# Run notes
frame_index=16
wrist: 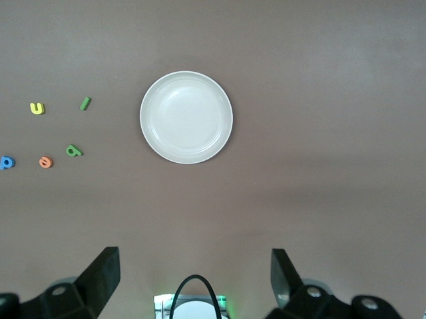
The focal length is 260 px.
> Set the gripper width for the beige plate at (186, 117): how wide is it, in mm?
201
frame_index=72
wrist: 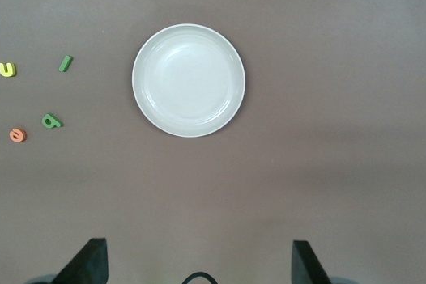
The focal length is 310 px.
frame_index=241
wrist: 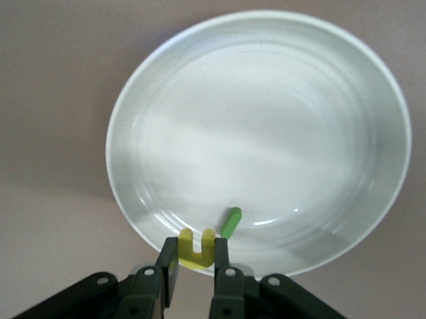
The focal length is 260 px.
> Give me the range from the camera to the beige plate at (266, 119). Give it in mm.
178
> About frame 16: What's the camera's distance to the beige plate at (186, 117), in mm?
572
